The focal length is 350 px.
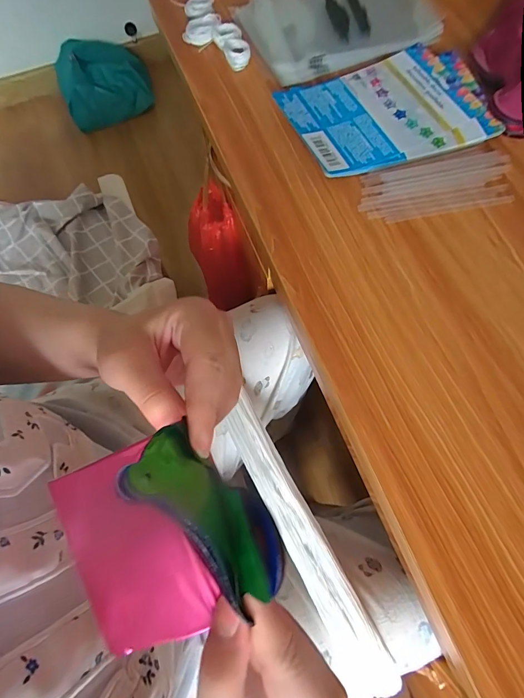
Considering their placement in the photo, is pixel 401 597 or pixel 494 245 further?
pixel 401 597

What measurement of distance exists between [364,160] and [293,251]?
0.118 metres

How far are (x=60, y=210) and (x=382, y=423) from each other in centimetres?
75.2

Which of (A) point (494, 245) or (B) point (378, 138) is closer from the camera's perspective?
(A) point (494, 245)

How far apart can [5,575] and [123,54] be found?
1.711 metres

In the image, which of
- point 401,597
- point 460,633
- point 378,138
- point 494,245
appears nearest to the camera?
point 460,633

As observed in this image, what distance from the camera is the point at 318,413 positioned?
93.2cm

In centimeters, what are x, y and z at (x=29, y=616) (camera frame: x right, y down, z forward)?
(-11.8, 13.6, 17.9)

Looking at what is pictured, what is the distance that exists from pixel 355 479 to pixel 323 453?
10.0 cm

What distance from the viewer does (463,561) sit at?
0.766 ft

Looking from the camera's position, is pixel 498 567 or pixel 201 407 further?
pixel 498 567

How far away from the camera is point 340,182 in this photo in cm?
32.9

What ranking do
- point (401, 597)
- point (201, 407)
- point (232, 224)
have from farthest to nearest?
point (232, 224)
point (401, 597)
point (201, 407)

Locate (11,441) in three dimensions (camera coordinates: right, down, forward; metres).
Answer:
(-0.150, 0.056, 0.211)

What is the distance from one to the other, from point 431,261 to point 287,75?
258 mm

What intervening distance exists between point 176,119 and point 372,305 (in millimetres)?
1488

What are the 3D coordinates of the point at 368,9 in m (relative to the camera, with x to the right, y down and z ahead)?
(0.123, -0.391, 0.405)

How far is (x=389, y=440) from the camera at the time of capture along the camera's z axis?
0.857ft

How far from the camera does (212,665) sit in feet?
0.493

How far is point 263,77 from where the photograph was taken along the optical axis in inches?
15.15

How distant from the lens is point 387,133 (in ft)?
1.145

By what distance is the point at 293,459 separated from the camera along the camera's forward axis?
93.5 cm

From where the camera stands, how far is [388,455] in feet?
0.847
